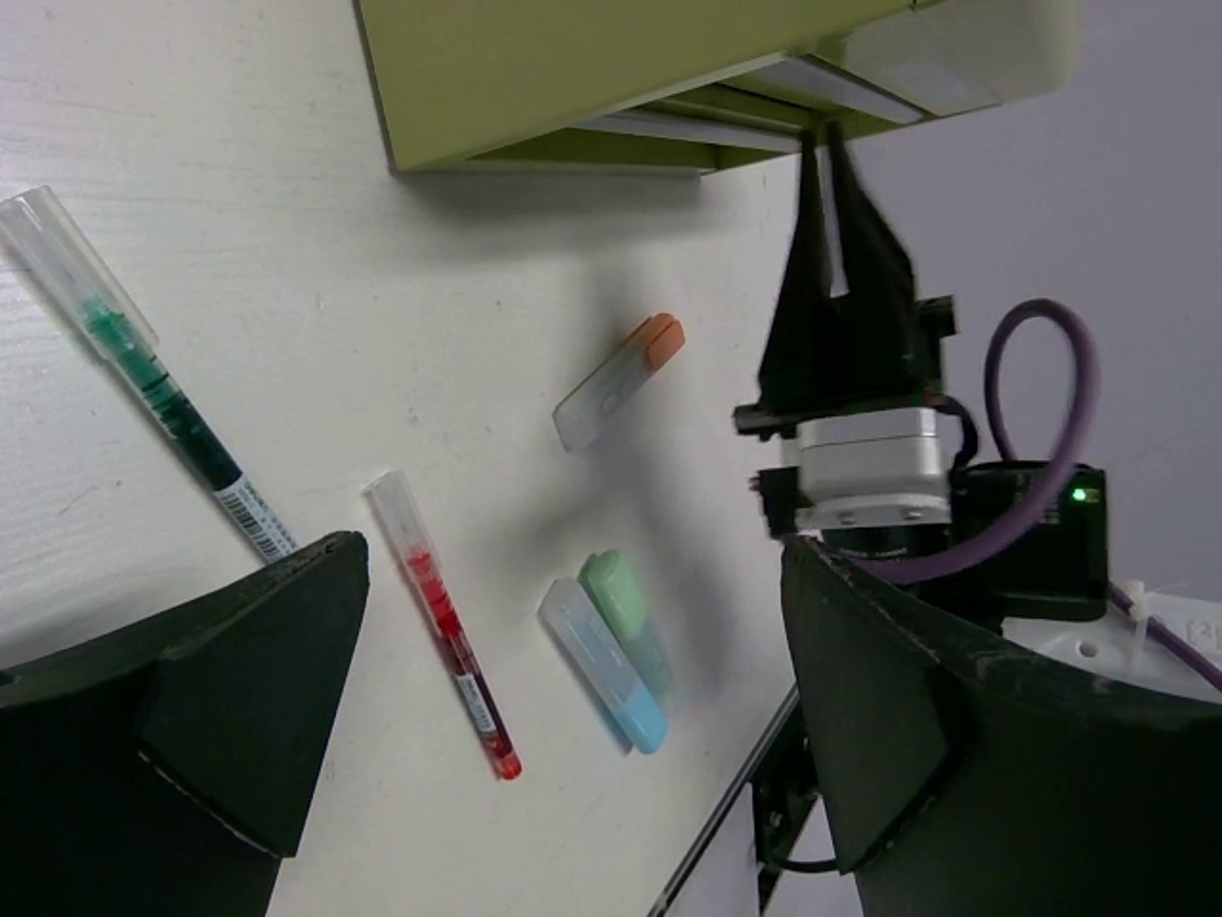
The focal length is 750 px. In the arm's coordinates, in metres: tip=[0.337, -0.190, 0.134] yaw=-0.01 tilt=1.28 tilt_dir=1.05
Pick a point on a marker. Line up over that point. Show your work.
Marker: pixel (35, 224)
Where the gripper would land: (223, 546)
Error right in the image ≈ -0.054 m
Error up in the image ≈ 0.073 m
Image right, in the arm's axes = (cos(yaw), sin(yaw)) = (cos(-0.01), sin(-0.01)) = (1.000, -0.010)
Image up, in the arm's axes = (-sin(yaw), cos(yaw)) = (0.010, 1.000)
Move = error right × image right + error up × image up = -0.054 × (1.000, -0.010) + 0.073 × (0.010, 1.000) = (-0.053, 0.074) m
New position = tip + move = (0.337, -0.190) + (-0.053, 0.074) = (0.284, -0.116) m
Length of the move = √((-0.053)² + 0.074²) = 0.091 m
Lined up already (within 0.02 m)? 0.091 ≥ 0.02, so no
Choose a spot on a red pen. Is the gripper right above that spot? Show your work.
Red pen: pixel (392, 501)
Where the gripper would land: (223, 546)
Error right in the image ≈ 0.058 m
Error up in the image ≈ 0.016 m
Image right, in the arm's axes = (cos(yaw), sin(yaw)) = (cos(-0.01), sin(-0.01)) = (1.000, -0.010)
Image up, in the arm's axes = (-sin(yaw), cos(yaw)) = (0.010, 1.000)
Move = error right × image right + error up × image up = 0.058 × (1.000, -0.010) + 0.016 × (0.010, 1.000) = (0.058, 0.015) m
New position = tip + move = (0.337, -0.190) + (0.058, 0.015) = (0.395, -0.175) m
Length of the move = √(0.058² + 0.015²) = 0.060 m
Lined up (within 0.02 m)? 0.060 ≥ 0.02, so no
